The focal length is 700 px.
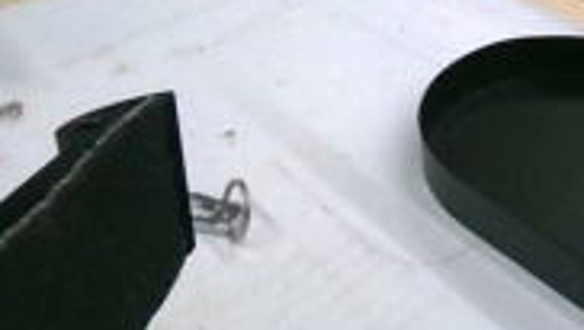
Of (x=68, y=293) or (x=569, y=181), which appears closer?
(x=68, y=293)

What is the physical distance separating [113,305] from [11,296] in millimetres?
16

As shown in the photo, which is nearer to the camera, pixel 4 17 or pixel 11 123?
pixel 11 123

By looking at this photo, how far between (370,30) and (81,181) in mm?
441

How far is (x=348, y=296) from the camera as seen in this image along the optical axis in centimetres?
31.5

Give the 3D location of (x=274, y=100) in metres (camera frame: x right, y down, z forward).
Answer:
(-0.010, -0.041, 0.445)

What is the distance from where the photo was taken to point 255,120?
0.434 m

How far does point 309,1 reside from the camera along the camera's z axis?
55.4 centimetres

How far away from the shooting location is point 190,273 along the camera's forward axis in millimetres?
345

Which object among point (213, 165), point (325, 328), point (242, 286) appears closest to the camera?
point (325, 328)

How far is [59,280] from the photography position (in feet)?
0.239

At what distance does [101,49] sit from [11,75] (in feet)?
0.198

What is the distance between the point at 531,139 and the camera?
0.371 m

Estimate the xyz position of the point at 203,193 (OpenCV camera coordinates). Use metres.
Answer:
(-0.044, 0.014, 0.386)

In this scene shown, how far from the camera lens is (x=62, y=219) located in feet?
0.240

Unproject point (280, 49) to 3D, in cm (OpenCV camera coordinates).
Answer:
(-0.7, -8.2, 49.7)

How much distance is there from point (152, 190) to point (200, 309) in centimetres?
24.7

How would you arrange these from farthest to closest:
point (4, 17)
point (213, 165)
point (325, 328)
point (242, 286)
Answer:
point (4, 17)
point (213, 165)
point (242, 286)
point (325, 328)

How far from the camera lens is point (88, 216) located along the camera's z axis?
0.077 m

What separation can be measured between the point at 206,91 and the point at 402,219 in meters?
0.181

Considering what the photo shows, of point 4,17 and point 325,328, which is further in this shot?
point 4,17

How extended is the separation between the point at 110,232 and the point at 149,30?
1.628ft

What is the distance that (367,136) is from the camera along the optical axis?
1.316ft
